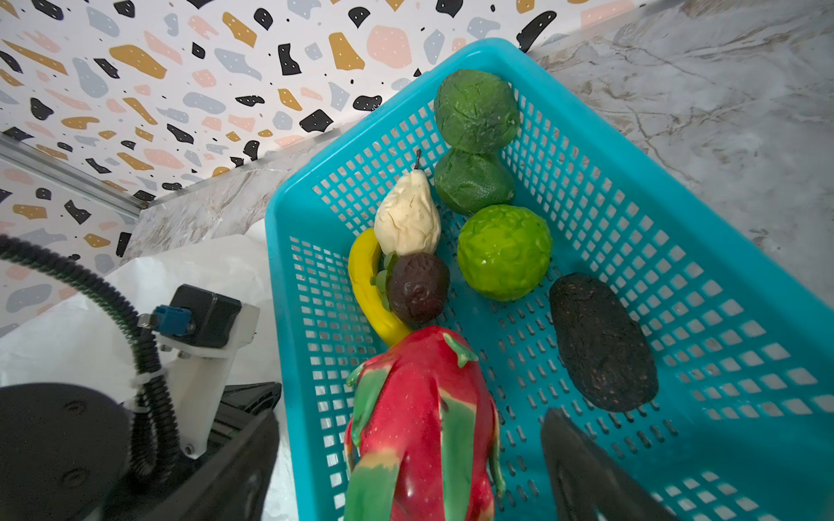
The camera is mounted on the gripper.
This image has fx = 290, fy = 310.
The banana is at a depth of 0.297 m.
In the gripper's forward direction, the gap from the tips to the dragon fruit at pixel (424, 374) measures 0.063 m.
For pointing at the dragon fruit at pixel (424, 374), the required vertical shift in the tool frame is down.
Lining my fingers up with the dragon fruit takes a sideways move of 0.010 m to the right.
